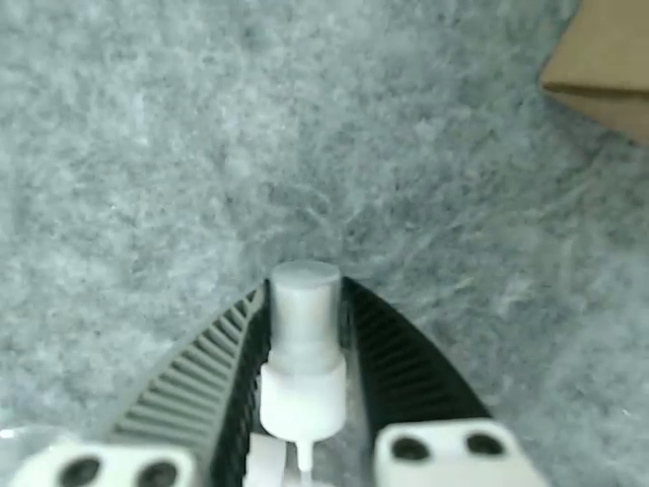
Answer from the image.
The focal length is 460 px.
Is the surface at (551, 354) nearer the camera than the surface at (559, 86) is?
No

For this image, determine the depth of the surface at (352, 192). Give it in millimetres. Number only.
116

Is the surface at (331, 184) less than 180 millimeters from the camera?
Yes

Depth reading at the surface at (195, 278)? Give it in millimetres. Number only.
122

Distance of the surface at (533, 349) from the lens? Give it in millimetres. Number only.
131

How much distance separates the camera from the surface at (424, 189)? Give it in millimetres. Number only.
116

